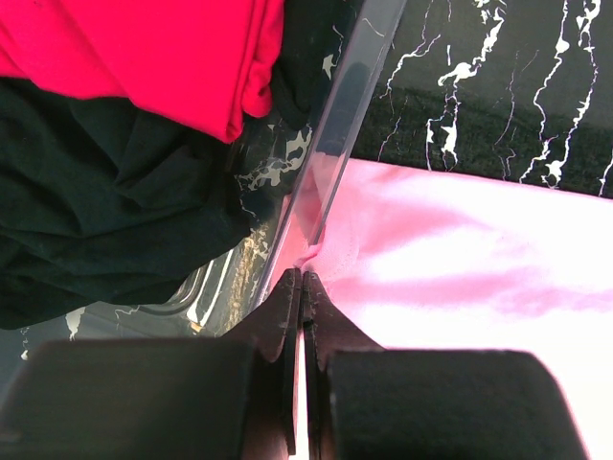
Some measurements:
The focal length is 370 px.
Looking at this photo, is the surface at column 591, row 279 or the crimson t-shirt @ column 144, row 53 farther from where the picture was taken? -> surface at column 591, row 279
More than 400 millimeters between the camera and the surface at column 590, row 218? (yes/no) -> No
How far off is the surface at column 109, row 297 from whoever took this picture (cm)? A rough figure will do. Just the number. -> 22
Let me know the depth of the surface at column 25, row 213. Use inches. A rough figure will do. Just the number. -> 8
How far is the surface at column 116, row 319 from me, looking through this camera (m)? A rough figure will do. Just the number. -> 0.26
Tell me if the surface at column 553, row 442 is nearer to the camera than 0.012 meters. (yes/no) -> No
